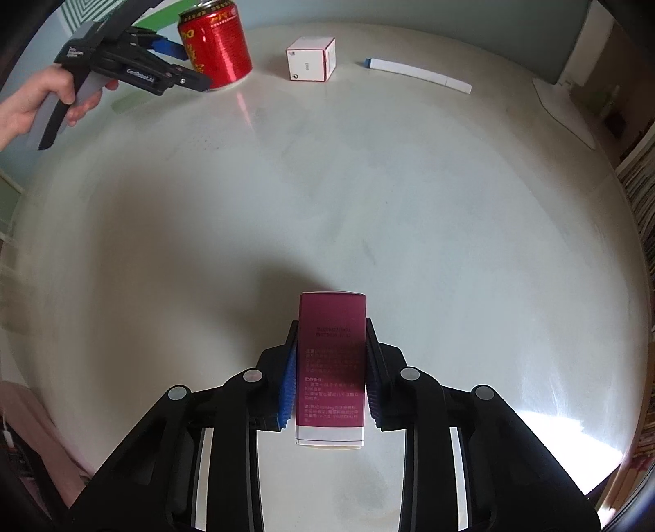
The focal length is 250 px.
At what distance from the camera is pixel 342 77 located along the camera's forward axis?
0.206 metres

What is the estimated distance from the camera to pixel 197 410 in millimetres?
61

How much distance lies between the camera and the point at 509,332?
12.1 cm

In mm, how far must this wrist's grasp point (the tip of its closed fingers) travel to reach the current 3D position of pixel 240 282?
60

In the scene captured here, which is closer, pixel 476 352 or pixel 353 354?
pixel 353 354

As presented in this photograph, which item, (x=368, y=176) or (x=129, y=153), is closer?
(x=368, y=176)

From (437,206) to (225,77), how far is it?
0.251 meters

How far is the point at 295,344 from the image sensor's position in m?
0.096

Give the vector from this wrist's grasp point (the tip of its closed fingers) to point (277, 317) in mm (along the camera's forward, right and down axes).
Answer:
(1, -29, -9)

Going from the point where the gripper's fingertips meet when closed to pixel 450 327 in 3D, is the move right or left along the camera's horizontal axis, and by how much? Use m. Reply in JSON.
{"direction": "right", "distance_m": 0.065}

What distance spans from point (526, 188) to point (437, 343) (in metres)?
0.155

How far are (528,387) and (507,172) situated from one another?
0.539 feet

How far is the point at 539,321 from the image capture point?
0.398ft

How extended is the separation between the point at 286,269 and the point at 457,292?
0.325ft

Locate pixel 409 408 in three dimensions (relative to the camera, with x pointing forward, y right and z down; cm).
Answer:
(6.4, 2.4, 4.3)

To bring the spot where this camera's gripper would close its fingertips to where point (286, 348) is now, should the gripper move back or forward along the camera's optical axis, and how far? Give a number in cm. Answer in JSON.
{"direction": "back", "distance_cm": 3.9}

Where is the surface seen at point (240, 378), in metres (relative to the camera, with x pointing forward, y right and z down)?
(0.072, -0.029, 0.036)

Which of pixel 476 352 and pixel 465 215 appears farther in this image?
pixel 465 215

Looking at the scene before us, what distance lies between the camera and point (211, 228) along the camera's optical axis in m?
0.150

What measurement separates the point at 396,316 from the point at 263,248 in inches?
3.31

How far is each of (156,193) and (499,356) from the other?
0.891ft

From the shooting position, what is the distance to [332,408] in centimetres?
8.5

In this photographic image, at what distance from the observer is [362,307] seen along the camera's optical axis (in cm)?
10.1

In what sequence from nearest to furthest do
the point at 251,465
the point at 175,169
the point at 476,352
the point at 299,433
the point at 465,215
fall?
the point at 251,465 → the point at 299,433 → the point at 476,352 → the point at 465,215 → the point at 175,169

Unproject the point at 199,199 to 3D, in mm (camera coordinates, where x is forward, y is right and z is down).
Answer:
(159, -94, -48)

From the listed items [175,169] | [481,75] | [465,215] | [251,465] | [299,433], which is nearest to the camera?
[251,465]

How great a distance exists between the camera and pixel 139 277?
0.141m
